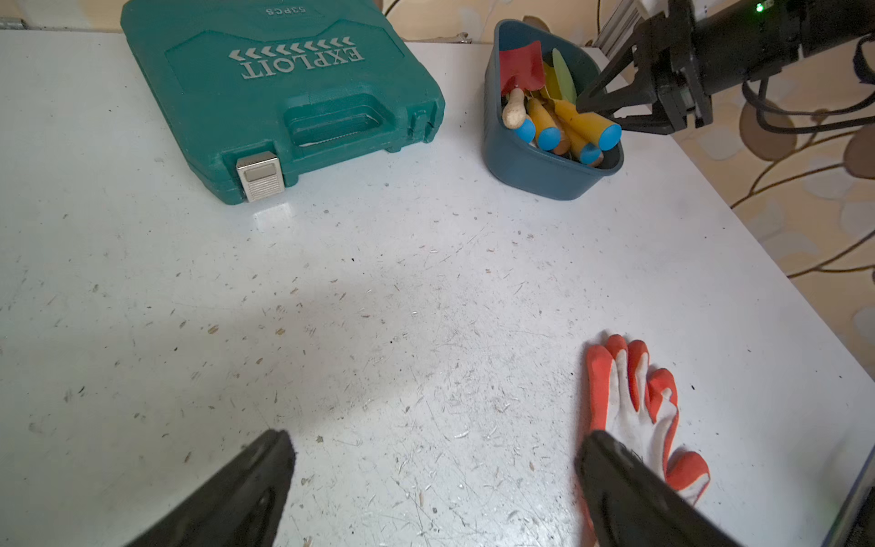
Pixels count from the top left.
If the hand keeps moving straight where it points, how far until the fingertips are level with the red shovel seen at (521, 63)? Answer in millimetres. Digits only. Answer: 402
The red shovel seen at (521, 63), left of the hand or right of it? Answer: right
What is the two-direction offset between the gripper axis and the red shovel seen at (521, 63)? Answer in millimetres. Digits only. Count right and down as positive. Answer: (110, -136)
